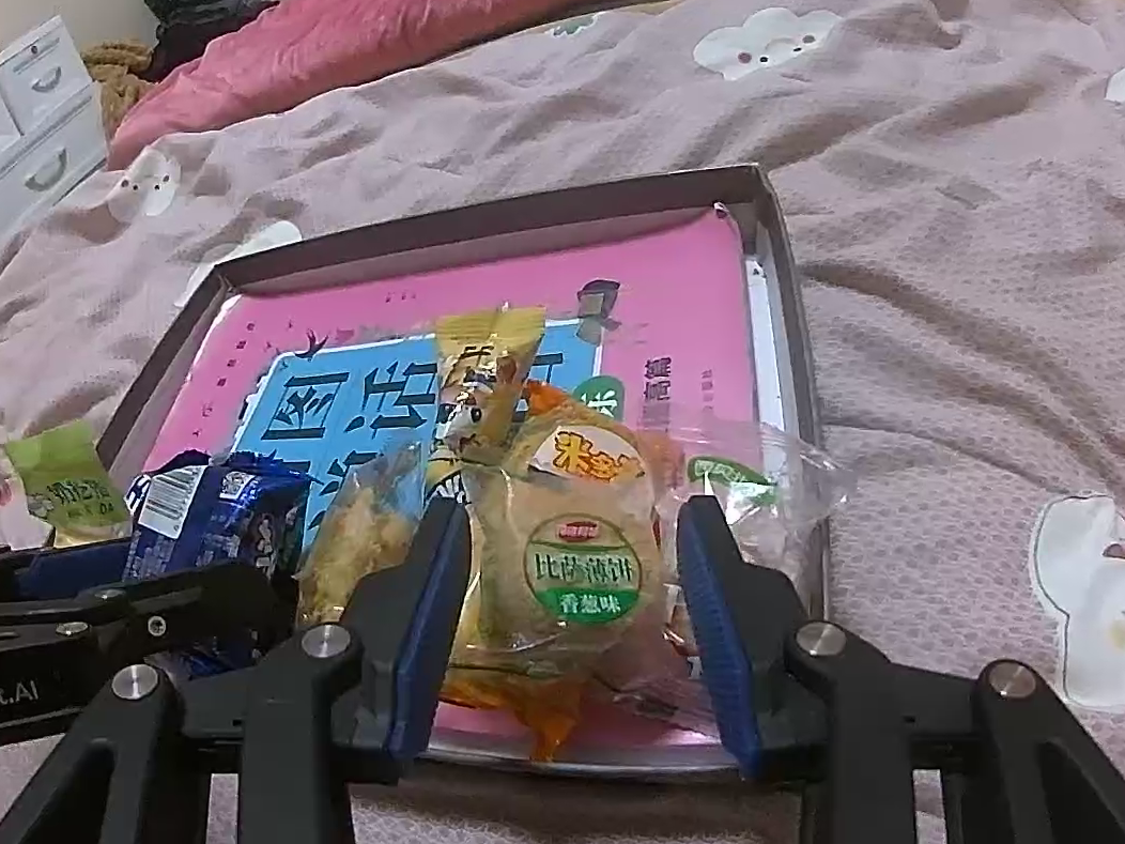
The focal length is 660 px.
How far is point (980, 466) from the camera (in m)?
0.170
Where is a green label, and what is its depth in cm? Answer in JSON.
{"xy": [583, 569], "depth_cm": 13.0}
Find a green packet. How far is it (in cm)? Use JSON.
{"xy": [72, 492], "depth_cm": 18.6}
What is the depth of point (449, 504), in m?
0.115
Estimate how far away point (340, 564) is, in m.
0.162
